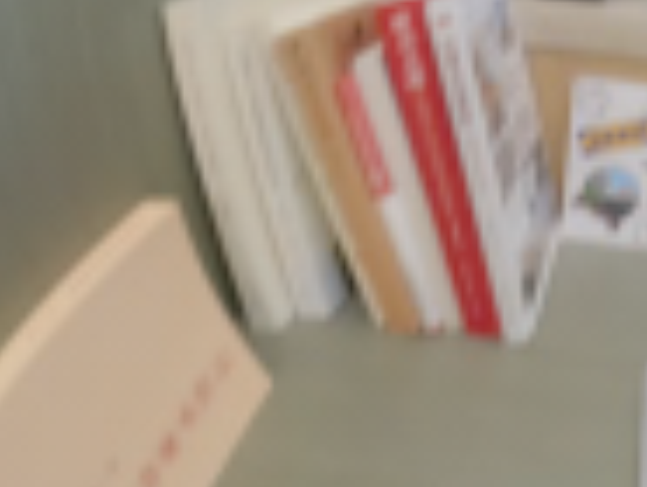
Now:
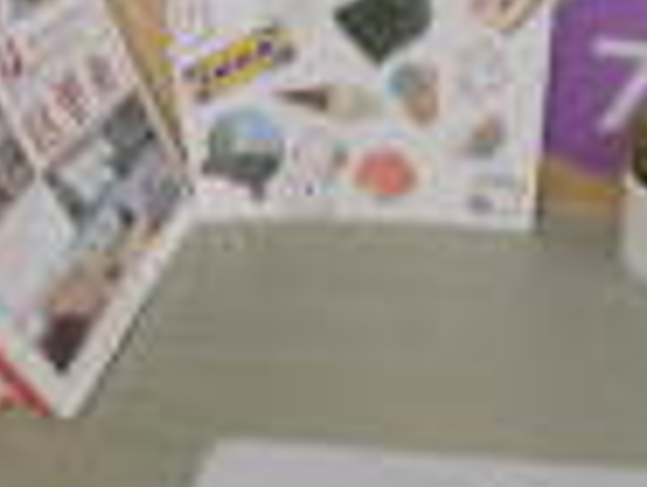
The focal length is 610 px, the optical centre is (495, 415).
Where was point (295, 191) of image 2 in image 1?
[640, 228]
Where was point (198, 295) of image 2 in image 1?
[588, 283]
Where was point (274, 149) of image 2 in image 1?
[632, 198]
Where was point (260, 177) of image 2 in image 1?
[618, 214]
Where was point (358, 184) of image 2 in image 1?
out of view
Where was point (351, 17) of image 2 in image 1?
out of view
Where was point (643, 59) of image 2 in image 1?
out of view
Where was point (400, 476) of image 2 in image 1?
out of view
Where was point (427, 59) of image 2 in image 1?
out of view
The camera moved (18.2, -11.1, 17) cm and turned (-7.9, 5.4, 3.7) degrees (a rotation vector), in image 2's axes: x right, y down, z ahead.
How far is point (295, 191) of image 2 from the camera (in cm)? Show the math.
Match in image 1: (640, 228)
Lens distortion: too large to triangulate
Estimated depth ≈ 32.2 cm
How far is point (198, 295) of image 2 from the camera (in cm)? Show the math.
Match in image 1: (588, 283)
Lens distortion: too large to triangulate
Estimated depth ≈ 29.8 cm
